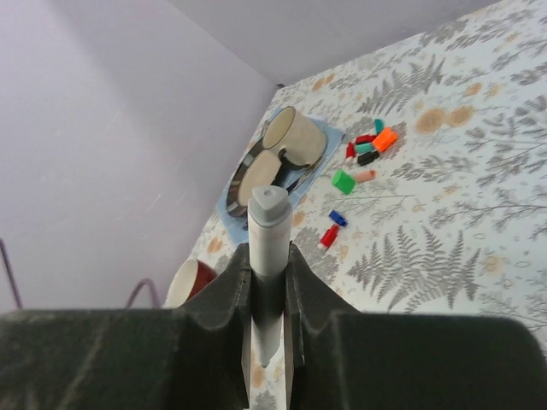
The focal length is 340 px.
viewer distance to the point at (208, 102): 928 mm
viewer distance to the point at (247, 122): 985 mm
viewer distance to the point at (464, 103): 400 mm
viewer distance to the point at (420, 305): 326 mm
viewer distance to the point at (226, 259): 724 mm
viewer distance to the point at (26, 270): 782 mm
